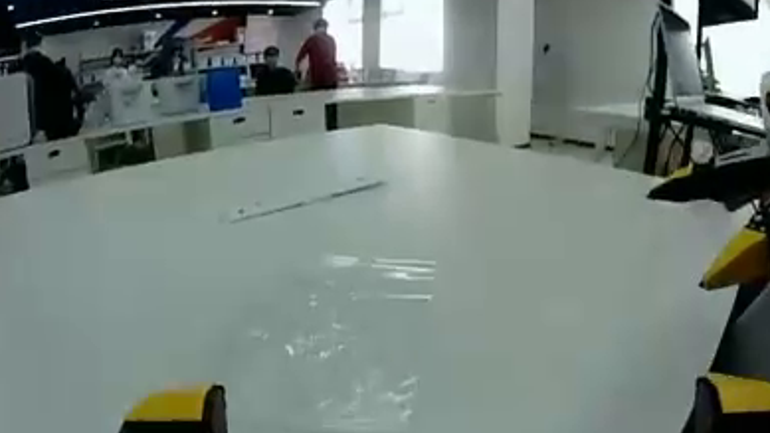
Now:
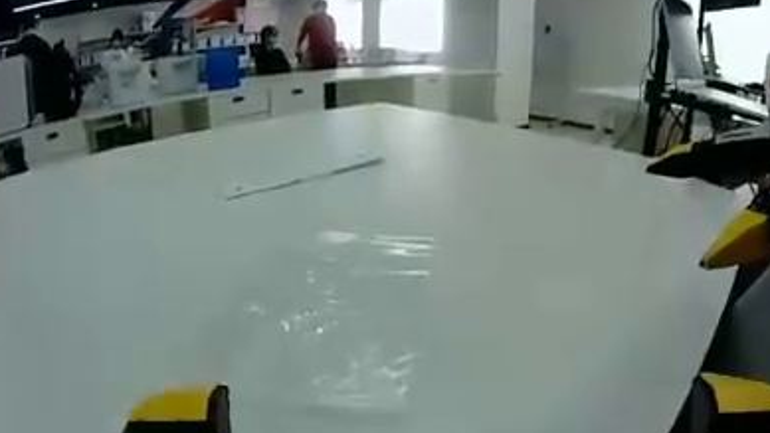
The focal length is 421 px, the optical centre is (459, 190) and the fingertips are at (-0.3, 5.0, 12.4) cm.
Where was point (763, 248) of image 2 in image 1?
[763, 265]
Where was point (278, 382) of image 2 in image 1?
[281, 406]
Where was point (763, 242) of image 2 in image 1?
[762, 259]
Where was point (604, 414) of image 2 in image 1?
out of view
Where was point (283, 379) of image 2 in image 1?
[287, 403]
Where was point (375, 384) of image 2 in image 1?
[379, 408]
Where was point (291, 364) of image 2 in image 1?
[295, 389]
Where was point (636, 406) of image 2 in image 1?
[637, 428]
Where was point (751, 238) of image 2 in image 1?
[750, 256]
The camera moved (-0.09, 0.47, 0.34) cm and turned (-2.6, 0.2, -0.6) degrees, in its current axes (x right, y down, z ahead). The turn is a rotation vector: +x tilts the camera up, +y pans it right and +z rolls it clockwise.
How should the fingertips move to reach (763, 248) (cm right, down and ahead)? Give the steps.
Match in image 1: (763, 265)
Lens distortion: too large to triangulate
Depth ~ 21.2 cm
Right of the camera ~ 19.2 cm
Down from the camera ~ 3.6 cm
Offset = (right, down, depth) - fingertips = (19.2, 3.6, 21.2) - (-0.3, 5.0, 12.4) = (19.5, -1.4, 8.8) cm
If I closed now, would that point be between the fingertips? no
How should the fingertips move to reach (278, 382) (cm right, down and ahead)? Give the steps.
Match in image 1: (281, 406)
Lens distortion: too large to triangulate
Depth ~ 24.2 cm
Right of the camera ~ -12.2 cm
Down from the camera ~ 12.9 cm
Offset = (right, down, depth) - fingertips = (-12.2, 12.9, 24.2) - (-0.3, 5.0, 12.4) = (-11.9, 7.9, 11.8) cm
If I closed now, would that point be between the fingertips? no
